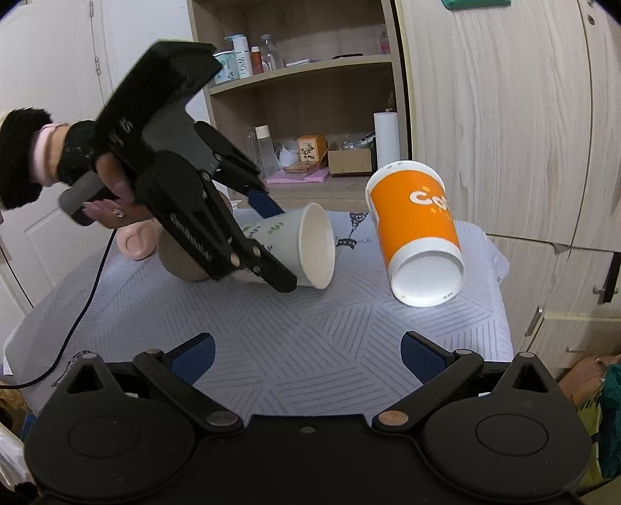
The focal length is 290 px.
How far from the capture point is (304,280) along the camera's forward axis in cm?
22.3

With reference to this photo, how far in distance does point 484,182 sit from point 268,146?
2.035ft

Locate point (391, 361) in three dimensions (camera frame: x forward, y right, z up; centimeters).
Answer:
(18.4, 5.8, -6.2)

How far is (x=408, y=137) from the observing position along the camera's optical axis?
0.540 metres

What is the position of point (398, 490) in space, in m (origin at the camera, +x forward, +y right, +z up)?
(0.037, 0.016, -0.037)

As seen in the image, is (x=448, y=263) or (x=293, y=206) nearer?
(x=448, y=263)

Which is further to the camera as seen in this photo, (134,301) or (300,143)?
(300,143)

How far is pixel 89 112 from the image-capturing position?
0.949 m

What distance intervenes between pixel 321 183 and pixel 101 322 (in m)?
0.618

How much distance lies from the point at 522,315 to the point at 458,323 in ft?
1.887

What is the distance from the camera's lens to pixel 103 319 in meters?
0.265

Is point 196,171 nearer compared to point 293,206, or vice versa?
point 196,171

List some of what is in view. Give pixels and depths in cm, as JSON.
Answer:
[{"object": "larger cup", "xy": [417, 233], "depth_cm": 20.2}, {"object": "table", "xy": [311, 342], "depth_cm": 20.9}, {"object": "leaf-print cup", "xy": [307, 245], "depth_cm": 23.0}]

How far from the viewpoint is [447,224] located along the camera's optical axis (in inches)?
8.26

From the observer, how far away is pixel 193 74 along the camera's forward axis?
5.29 inches

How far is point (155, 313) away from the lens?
26.2cm

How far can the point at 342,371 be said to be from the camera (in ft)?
0.601
